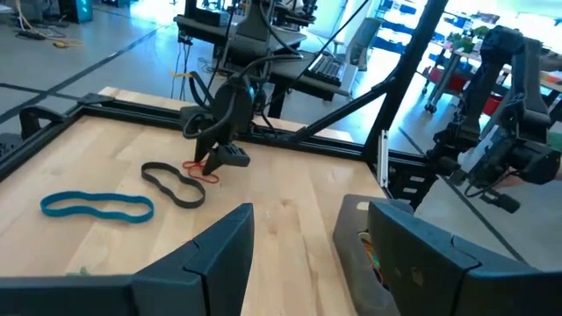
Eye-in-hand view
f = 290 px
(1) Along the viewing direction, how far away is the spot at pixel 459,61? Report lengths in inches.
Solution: 174.0 in
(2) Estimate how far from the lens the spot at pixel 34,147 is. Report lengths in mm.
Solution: 508 mm
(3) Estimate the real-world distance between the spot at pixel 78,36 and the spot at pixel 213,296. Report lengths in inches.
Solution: 192.5 in
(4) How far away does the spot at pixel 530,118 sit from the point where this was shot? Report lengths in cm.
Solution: 58.3 cm
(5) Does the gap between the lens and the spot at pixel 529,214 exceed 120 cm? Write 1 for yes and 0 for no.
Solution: 1
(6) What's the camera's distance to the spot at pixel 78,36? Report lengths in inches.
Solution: 147.9 in
